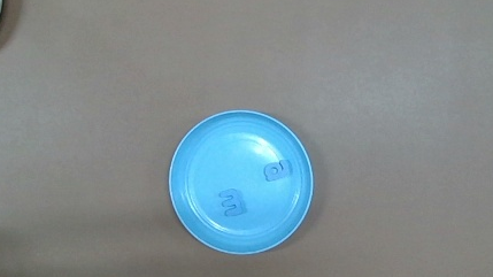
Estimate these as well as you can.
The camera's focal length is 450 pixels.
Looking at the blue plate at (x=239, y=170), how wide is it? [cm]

about 19.7 cm

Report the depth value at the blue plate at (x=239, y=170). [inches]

about 24.5 in

